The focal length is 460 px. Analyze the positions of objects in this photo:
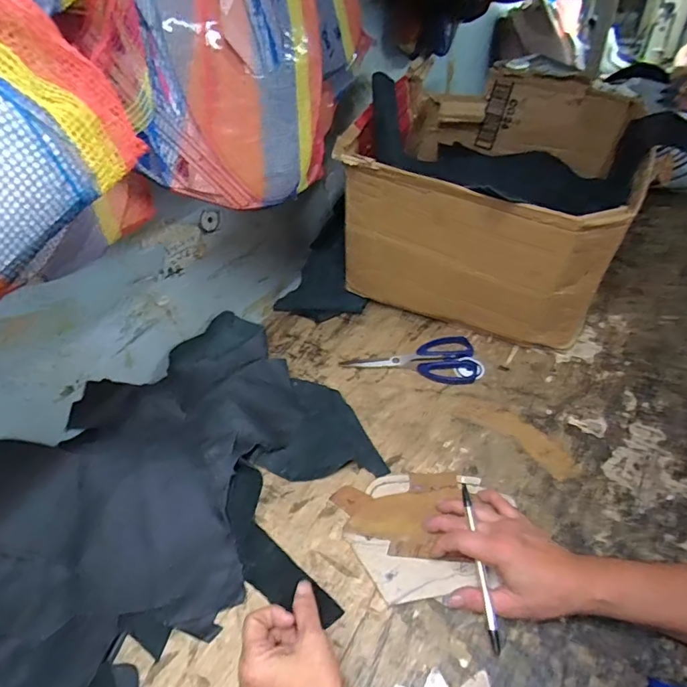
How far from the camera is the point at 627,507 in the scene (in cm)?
46.9

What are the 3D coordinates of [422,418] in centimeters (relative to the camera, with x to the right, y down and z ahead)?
(9.9, 9.5, 57.6)

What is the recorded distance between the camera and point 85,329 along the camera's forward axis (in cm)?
50.9

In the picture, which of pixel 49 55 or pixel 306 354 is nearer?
pixel 49 55

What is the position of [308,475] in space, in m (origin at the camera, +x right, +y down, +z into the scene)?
(-0.040, 0.151, 0.524)

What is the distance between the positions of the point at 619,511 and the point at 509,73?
74.7 centimetres

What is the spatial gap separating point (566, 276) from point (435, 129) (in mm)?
438

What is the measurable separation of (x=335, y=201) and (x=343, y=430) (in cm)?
45.7

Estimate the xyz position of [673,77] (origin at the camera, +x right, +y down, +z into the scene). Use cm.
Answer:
(76.8, -61.8, 105.9)

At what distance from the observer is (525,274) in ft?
1.79

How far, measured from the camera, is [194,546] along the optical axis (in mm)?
470

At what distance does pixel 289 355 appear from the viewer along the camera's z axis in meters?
0.68

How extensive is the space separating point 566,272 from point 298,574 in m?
0.44

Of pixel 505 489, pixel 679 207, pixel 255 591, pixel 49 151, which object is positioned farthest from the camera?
pixel 679 207

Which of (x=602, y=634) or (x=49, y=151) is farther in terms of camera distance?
(x=602, y=634)

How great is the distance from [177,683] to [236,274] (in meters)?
0.49

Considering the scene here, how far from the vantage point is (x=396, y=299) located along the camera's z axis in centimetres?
69.2

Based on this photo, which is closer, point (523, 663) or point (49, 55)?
point (49, 55)

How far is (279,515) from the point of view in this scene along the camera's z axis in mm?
496

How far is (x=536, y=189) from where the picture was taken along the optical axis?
67.7 centimetres

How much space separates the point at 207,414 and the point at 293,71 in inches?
15.05

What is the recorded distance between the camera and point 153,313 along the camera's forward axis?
57.6 cm

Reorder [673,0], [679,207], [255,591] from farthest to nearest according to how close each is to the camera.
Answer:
[673,0]
[679,207]
[255,591]
